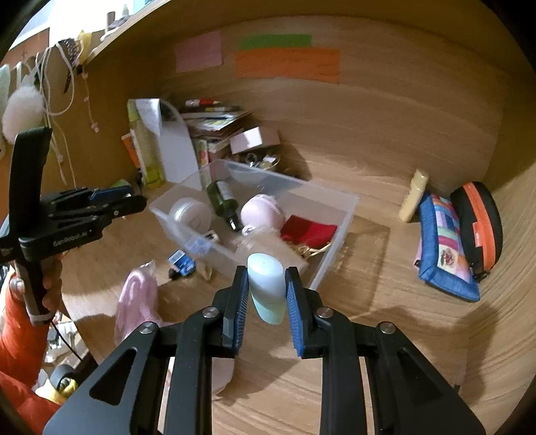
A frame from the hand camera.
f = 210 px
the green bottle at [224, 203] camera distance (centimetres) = 32.0
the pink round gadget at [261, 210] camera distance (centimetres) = 27.6
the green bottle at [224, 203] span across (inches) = 1.5
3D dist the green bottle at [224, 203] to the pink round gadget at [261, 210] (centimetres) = 7.6
